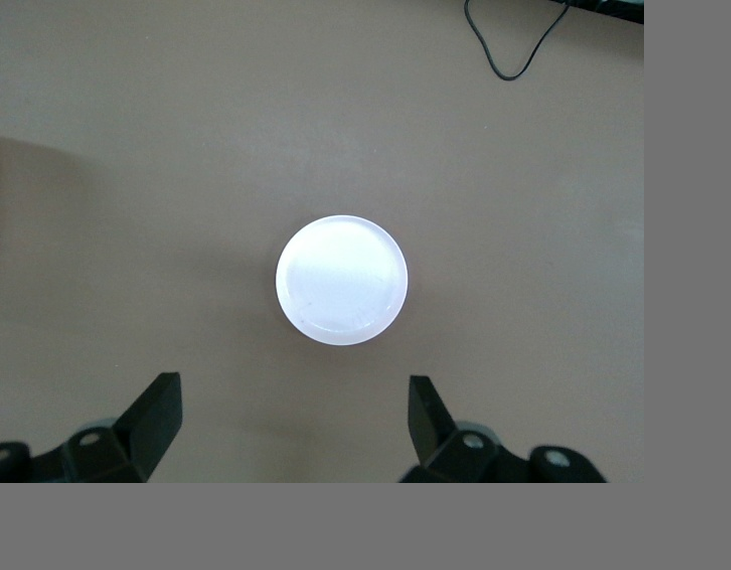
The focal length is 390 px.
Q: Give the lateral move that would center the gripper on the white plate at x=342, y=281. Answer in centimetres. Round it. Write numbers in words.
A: Right four centimetres.
